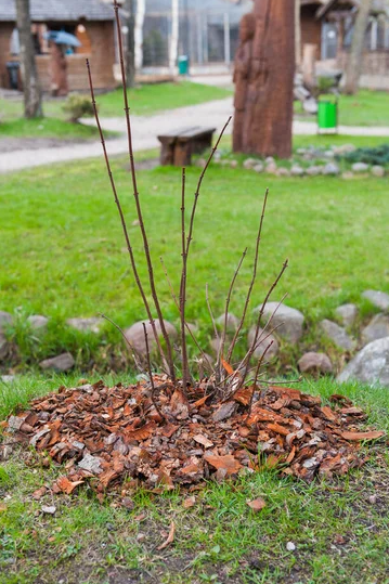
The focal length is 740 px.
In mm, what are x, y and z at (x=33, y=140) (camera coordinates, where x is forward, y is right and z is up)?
(15575, -3394, 3189)

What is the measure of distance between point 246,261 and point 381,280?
1.25m

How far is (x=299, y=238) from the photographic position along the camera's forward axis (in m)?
7.54

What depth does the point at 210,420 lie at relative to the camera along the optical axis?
123 inches

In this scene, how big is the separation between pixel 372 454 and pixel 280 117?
920cm

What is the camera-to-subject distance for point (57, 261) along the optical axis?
6.91 meters

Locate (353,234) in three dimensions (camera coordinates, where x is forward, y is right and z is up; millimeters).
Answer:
(7729, 1654, 596)

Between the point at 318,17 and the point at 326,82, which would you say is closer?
the point at 326,82

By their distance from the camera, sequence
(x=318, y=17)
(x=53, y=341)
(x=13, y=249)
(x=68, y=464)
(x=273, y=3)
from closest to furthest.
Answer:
(x=68, y=464), (x=53, y=341), (x=13, y=249), (x=273, y=3), (x=318, y=17)

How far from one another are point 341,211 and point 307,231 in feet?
3.36

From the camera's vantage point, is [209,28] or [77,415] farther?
[209,28]

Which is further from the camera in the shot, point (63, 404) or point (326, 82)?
point (326, 82)

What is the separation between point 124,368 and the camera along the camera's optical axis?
560 cm

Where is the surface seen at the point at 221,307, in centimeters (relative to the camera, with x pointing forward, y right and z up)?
(605, 22, -12)

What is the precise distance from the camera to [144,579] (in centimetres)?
236

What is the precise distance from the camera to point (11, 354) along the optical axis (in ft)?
18.9

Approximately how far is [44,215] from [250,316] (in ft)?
11.3

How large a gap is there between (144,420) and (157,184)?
7.32 metres

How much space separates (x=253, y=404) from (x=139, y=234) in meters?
4.57

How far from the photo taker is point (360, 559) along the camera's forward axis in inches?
95.8

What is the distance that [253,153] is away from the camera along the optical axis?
11.9 metres

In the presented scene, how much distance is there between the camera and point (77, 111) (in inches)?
687

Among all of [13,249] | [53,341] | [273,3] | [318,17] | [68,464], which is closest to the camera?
[68,464]
